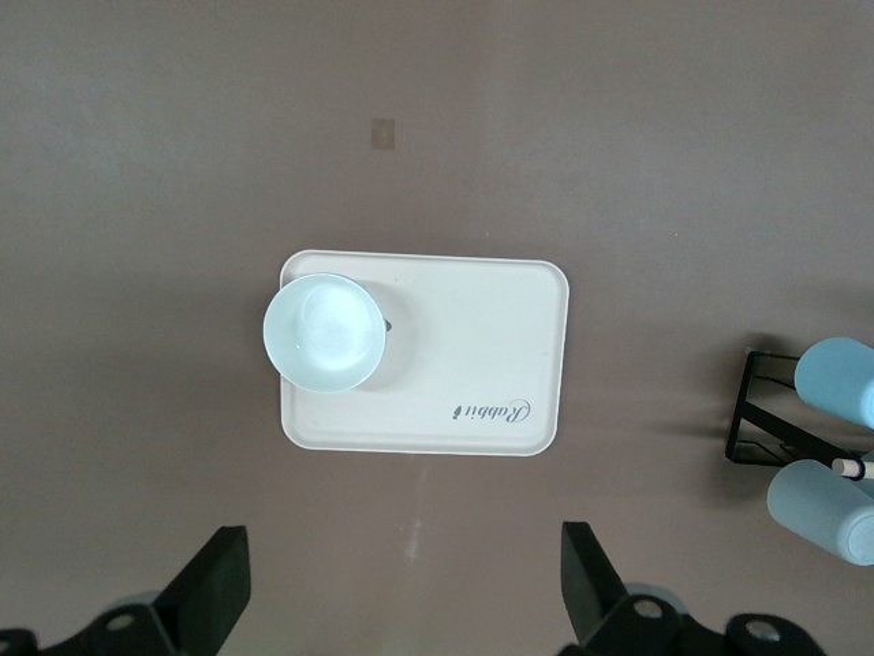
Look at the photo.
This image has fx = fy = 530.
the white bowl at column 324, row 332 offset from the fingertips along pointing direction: 396 mm.
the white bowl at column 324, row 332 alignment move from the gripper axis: Left 113 mm, then up 29 mm.
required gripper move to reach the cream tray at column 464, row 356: Right 36 mm, then up 1 mm, then forward 419 mm.
